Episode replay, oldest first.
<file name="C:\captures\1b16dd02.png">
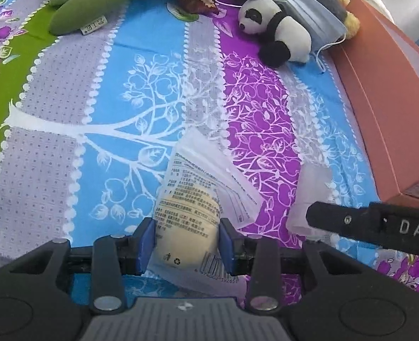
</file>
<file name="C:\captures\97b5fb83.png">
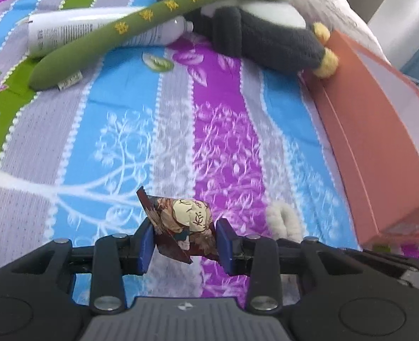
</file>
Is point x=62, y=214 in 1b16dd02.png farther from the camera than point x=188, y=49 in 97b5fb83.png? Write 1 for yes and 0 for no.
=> 0
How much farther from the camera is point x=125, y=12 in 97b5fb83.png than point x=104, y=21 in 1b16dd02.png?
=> 44 millimetres.
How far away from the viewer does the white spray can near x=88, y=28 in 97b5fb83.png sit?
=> Approximately 263 millimetres.
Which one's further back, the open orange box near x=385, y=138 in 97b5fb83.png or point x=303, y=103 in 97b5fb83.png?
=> Point x=303, y=103 in 97b5fb83.png.
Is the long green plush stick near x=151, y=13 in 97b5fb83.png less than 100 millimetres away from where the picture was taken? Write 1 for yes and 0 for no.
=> 0
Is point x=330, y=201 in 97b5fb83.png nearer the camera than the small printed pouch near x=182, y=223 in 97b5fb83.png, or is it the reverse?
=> The small printed pouch near x=182, y=223 in 97b5fb83.png.
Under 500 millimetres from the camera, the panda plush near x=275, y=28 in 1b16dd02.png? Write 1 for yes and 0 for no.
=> 1
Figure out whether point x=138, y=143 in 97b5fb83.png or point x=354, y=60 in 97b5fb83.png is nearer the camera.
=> Point x=138, y=143 in 97b5fb83.png.
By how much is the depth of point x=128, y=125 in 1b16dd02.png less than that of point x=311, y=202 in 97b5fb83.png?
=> 81 millimetres.
